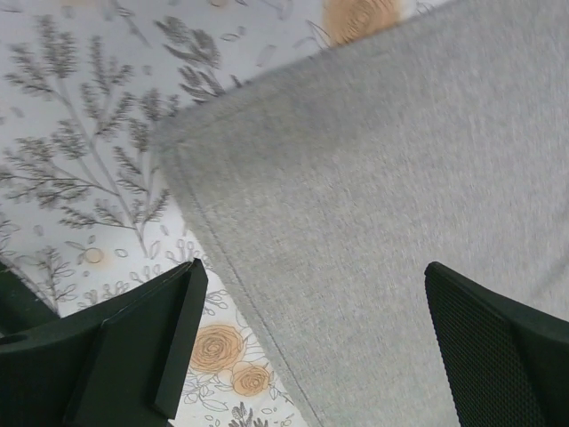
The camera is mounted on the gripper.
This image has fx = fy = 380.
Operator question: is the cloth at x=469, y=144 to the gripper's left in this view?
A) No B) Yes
A
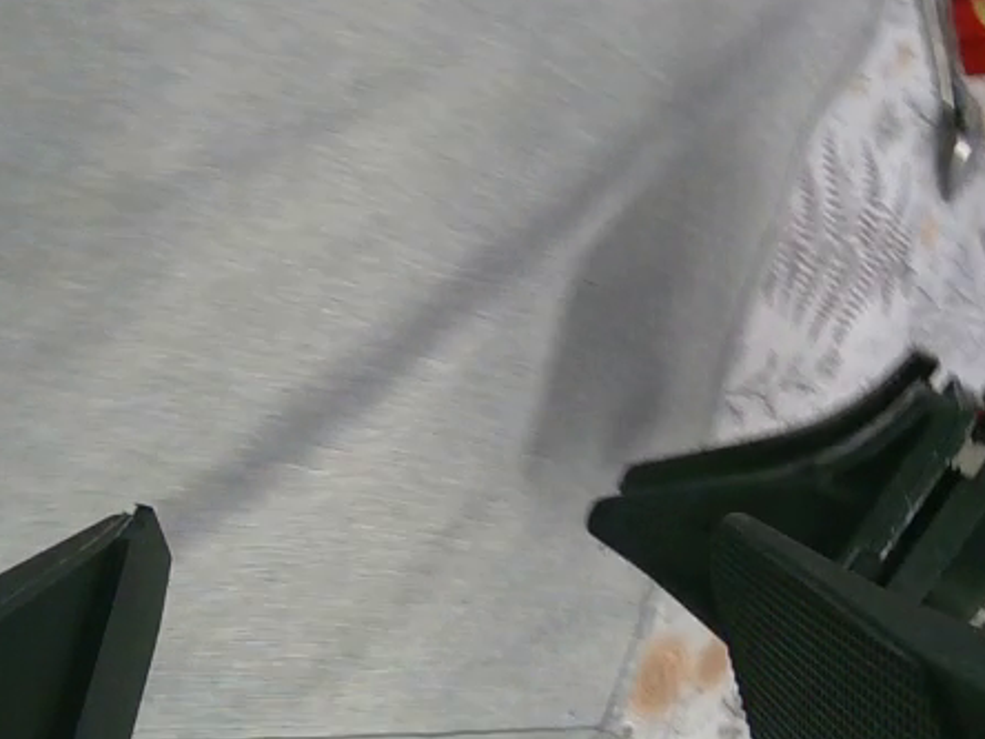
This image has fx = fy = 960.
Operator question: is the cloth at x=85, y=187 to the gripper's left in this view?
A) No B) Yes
B
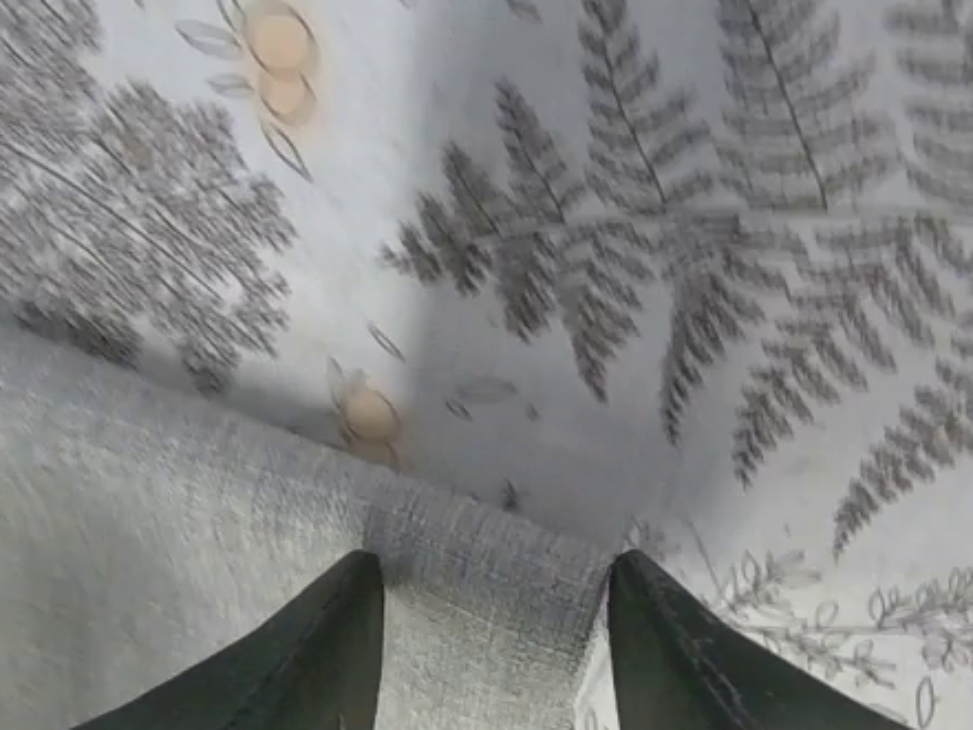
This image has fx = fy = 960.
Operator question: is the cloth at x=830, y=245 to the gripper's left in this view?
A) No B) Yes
A
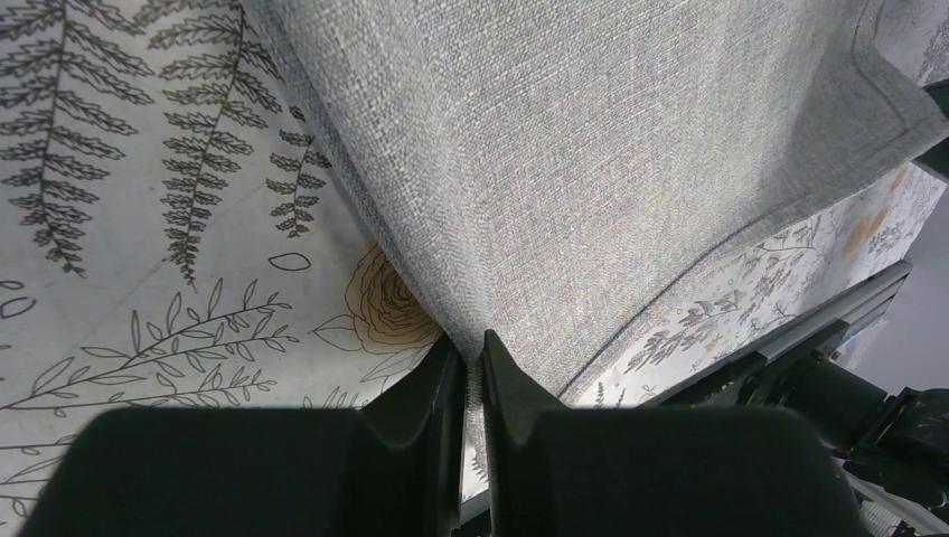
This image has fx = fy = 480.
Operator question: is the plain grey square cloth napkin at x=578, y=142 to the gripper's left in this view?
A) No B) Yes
A
